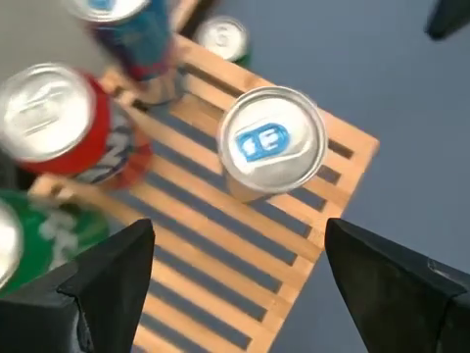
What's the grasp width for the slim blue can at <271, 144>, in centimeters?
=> roughly 4.6 cm
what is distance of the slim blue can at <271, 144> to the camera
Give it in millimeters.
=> roughly 135 mm
